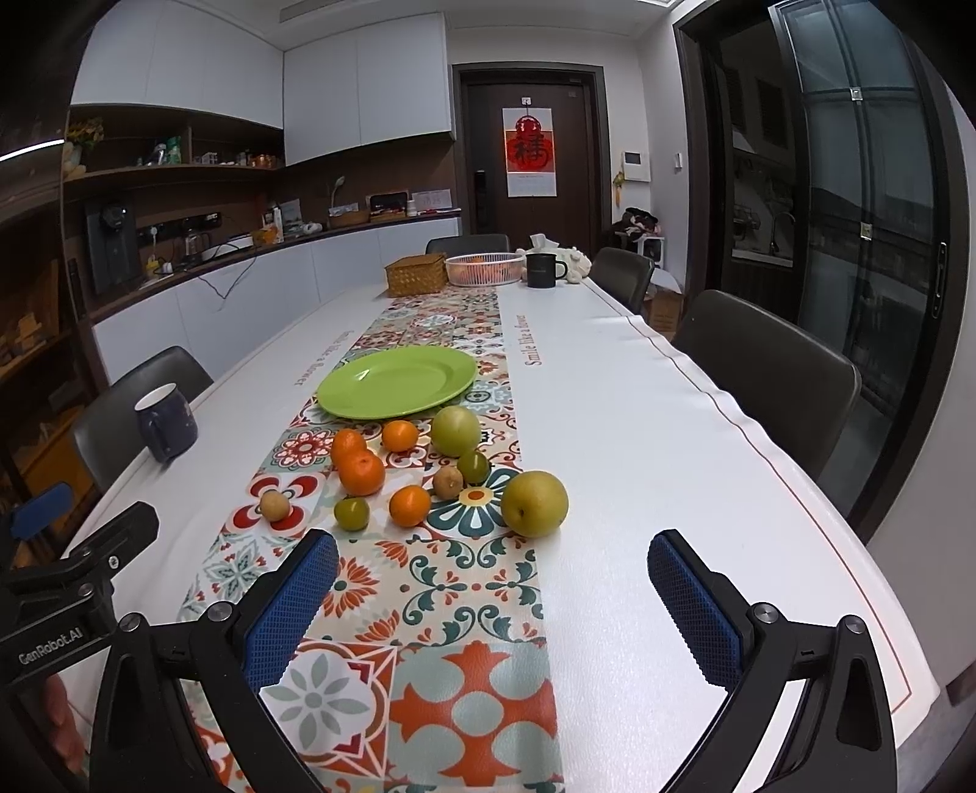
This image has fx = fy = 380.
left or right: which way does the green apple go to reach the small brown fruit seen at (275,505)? left
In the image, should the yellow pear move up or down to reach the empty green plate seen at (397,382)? up
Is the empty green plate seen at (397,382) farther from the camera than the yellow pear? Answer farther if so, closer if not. farther
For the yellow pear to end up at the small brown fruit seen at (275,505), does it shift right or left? left
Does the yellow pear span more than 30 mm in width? yep
